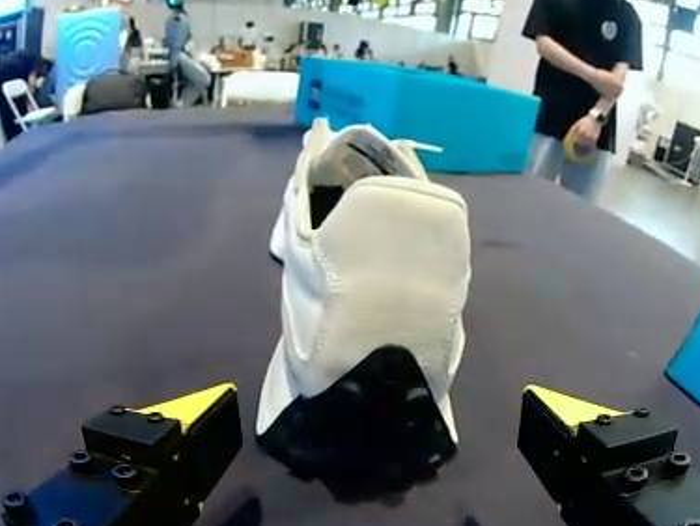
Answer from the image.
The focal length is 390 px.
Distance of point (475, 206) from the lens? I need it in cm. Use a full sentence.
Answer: The depth at point (475, 206) is 45.2 cm.
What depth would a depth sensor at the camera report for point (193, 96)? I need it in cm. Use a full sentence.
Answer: Point (193, 96) has a depth from the camera of 321.8 cm.
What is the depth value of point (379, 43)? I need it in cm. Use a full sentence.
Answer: In this image, the depth of point (379, 43) is roughly 587.7 cm.
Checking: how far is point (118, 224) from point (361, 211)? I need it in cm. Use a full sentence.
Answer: distance from point (118, 224) to point (361, 211) is roughly 30.0 cm
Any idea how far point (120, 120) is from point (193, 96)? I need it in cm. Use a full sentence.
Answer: The Euclidean distance from point (120, 120) to point (193, 96) measures 295.6 cm.
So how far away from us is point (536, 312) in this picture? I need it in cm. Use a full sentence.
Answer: Seen from the camera, point (536, 312) lies at a depth of 27.1 cm.
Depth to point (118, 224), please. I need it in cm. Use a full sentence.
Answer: Point (118, 224) sits 31.8 cm from the camera.
